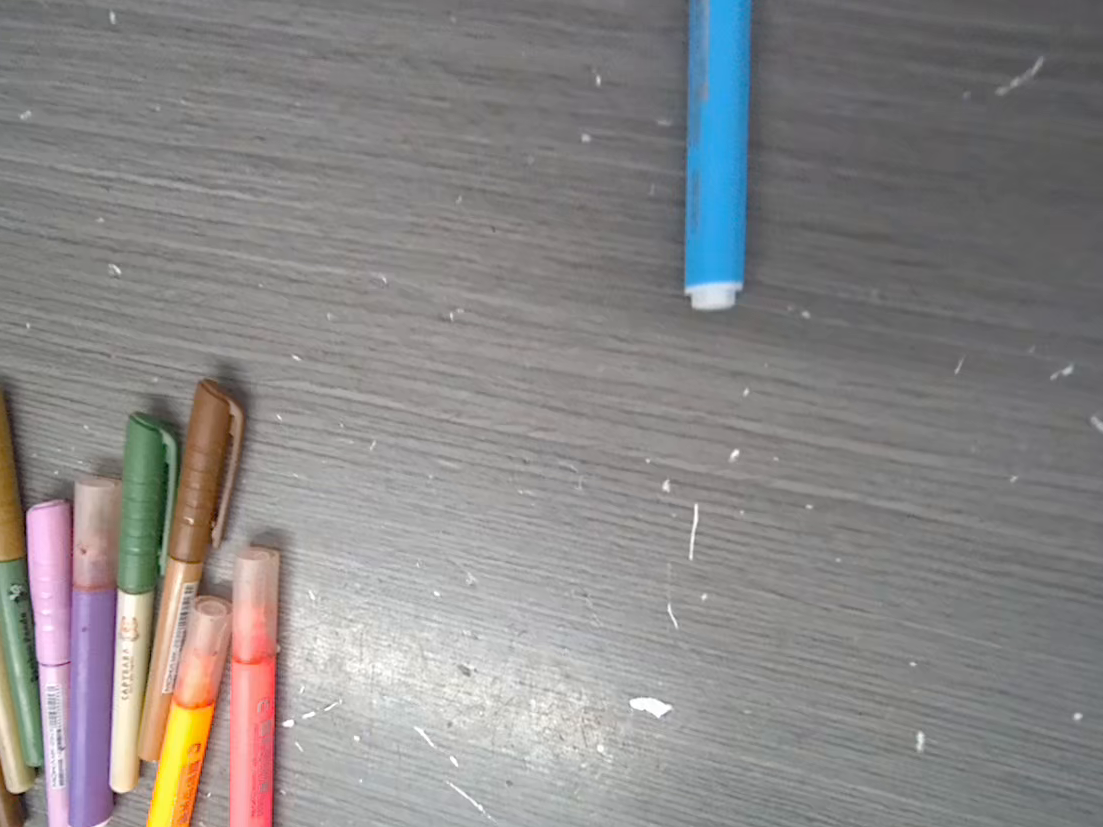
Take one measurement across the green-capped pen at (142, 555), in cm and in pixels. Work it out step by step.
Physical span ≈ 13.7 cm
Edges: (123, 792), (154, 420)
Span in pixels = √((154 − 123)² + (792 − 420)²) = 373 px
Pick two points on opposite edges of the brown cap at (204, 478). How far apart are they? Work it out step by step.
Physical span ≈ 5.8 cm
Edges: (188, 562), (222, 389)
Span in pixels = √((222 − 188)² + (562 − 389)²) = 176 px
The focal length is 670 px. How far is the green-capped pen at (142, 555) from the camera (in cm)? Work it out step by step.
Depth = focal length × physical span / span in pixels = 670 × 13.7 / 373 = 24.6 cm
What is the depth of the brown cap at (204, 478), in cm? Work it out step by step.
Depth = focal length × physical span / span in pixels = 670 × 5.8 / 176 = 22.1 cm
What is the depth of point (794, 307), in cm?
19.2
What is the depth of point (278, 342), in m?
0.225
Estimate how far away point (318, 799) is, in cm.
25.5
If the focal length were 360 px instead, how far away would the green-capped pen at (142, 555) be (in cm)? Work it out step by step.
Depth = focal length × physical span / span in pixels = 360 × 13.7 / 373 = 13.2 cm
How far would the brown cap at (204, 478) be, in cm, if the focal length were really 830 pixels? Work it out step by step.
Depth = focal length × physical span / span in pixels = 830 × 5.8 / 176 = 27.4 cm
